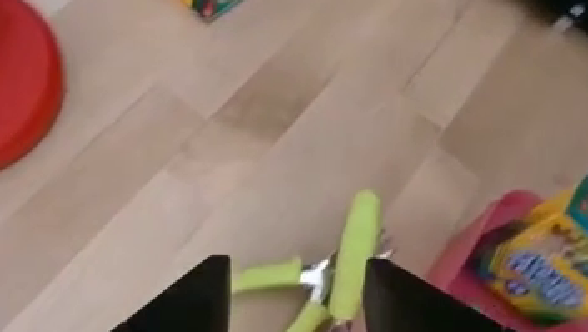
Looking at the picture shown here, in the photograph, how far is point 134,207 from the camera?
1.147 feet

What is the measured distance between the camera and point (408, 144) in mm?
428

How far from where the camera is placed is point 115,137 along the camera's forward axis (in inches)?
14.41

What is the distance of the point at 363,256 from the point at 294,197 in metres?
0.08

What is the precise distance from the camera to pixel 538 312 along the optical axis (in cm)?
37.9

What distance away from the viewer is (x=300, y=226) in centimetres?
37.6

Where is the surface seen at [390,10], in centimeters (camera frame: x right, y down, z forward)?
(8.2, -13.4, 48.1)

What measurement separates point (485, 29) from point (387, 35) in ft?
0.32

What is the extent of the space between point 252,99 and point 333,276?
0.15m

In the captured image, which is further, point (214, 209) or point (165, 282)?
point (214, 209)

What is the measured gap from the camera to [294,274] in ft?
1.10

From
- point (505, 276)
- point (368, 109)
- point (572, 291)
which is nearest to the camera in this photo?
point (572, 291)

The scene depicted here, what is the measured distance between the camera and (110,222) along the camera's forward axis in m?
0.34

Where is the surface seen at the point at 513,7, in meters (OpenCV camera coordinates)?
(0.201, -0.146, 0.522)

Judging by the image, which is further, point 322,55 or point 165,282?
point 322,55

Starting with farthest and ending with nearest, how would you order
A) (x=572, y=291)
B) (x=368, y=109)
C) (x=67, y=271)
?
(x=368, y=109) → (x=572, y=291) → (x=67, y=271)

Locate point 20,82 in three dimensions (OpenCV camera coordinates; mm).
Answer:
(-177, -54, 336)

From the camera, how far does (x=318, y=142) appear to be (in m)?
0.41

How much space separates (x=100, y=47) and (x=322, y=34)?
0.18 m

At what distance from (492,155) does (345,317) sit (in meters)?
0.20

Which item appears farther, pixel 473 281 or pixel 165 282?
pixel 473 281

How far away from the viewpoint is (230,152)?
1.263ft

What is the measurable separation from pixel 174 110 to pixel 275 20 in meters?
0.12
